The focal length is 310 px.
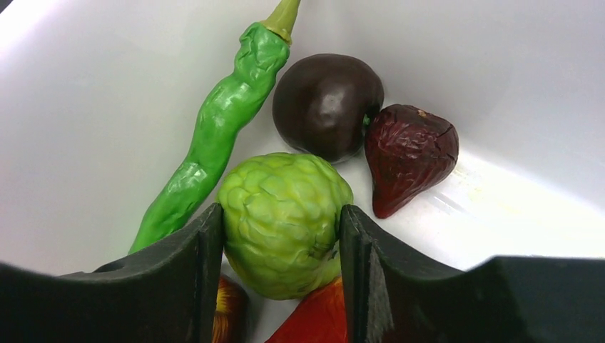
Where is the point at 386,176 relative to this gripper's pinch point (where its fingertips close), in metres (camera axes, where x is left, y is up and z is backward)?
(-0.052, 0.016, -0.014)

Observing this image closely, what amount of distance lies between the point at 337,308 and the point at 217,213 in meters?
0.072

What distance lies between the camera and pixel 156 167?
157 millimetres

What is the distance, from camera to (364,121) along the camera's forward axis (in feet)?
0.552

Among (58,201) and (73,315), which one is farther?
(58,201)

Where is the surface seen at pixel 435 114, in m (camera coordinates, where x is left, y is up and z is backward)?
(-0.075, 0.034, -0.175)

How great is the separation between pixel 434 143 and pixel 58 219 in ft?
0.583

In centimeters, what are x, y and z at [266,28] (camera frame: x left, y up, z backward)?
(1.6, 6.5, -13.7)

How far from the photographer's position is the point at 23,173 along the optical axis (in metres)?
0.113

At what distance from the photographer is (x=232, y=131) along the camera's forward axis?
0.487 ft

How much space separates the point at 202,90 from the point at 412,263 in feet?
0.402

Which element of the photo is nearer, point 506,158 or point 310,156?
point 310,156

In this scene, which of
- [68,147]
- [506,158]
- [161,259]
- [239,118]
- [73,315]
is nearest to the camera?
[73,315]

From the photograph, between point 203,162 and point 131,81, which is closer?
point 131,81

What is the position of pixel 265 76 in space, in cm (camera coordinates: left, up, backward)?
(1.7, 4.4, -13.8)

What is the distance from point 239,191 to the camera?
0.435ft

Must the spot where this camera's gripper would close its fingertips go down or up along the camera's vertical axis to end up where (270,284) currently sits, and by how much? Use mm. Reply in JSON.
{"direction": "down", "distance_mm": 29}

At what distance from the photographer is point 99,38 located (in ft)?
0.355

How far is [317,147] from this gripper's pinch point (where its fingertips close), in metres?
0.043

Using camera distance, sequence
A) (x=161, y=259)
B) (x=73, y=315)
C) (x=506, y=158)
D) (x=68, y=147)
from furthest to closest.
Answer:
(x=506, y=158)
(x=68, y=147)
(x=161, y=259)
(x=73, y=315)

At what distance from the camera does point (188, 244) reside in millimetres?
92

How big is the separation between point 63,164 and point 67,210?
1.01 inches

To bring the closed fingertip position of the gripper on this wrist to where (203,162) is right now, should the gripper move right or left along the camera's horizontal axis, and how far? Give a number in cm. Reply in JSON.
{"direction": "left", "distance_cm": 4.0}

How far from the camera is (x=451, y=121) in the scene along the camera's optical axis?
0.567ft

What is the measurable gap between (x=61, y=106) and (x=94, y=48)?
24 mm

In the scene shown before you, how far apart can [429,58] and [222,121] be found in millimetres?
103

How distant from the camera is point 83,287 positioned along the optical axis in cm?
4.4
